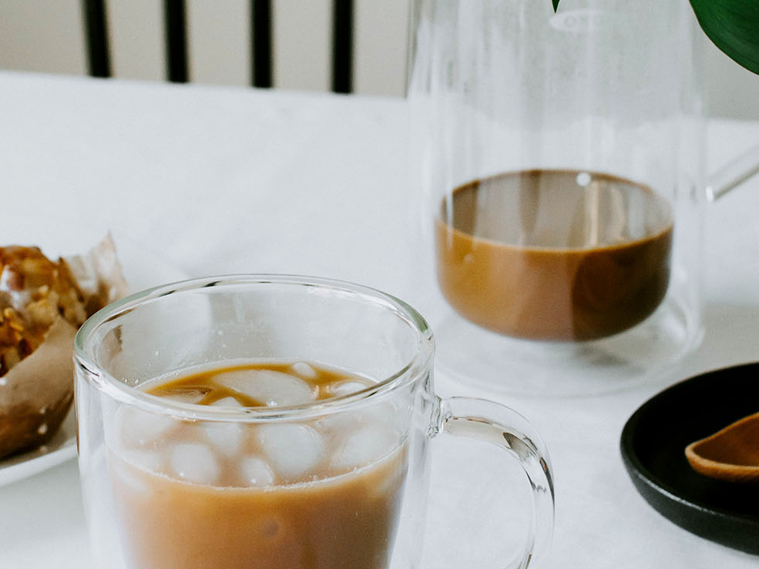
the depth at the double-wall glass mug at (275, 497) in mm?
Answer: About 521mm.
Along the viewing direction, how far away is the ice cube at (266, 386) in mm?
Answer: About 559mm.
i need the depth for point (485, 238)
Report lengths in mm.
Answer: About 727mm.
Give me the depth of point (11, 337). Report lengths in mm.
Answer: About 633mm.
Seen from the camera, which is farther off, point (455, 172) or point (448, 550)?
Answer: Point (455, 172).
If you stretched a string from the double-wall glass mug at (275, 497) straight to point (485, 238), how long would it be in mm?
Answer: About 227mm.
